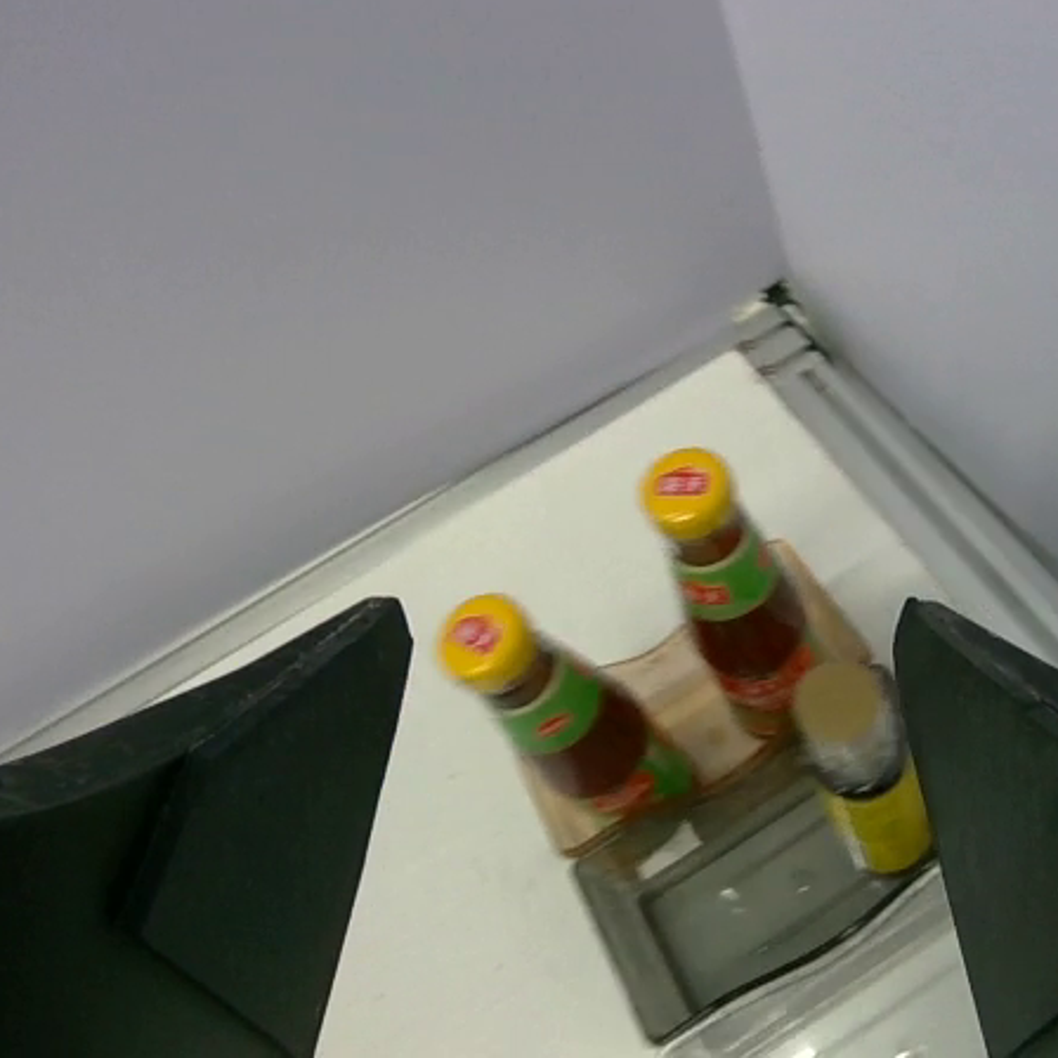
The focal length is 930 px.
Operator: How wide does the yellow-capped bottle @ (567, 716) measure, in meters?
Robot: 0.042 m
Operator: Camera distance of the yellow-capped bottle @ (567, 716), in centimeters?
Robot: 33.9 cm
